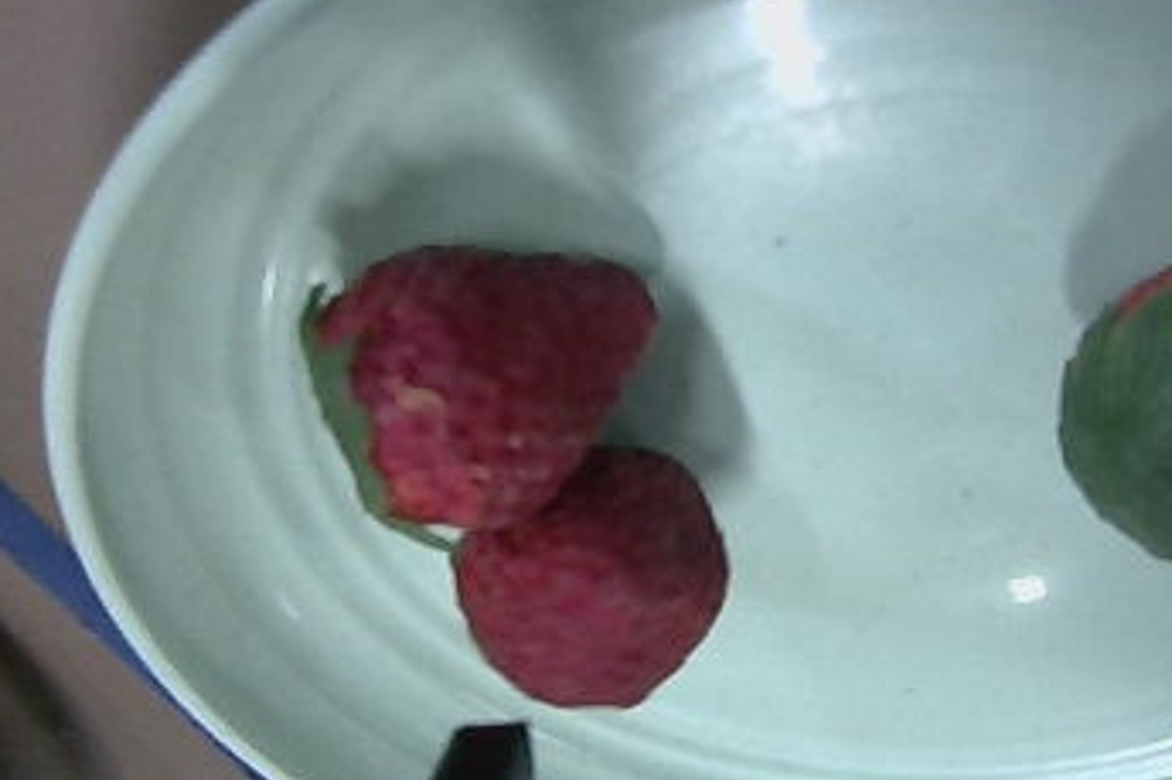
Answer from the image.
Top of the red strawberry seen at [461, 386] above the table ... 0.03 m
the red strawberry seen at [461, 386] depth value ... 0.15 m
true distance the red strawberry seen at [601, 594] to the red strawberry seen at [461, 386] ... 0.04 m
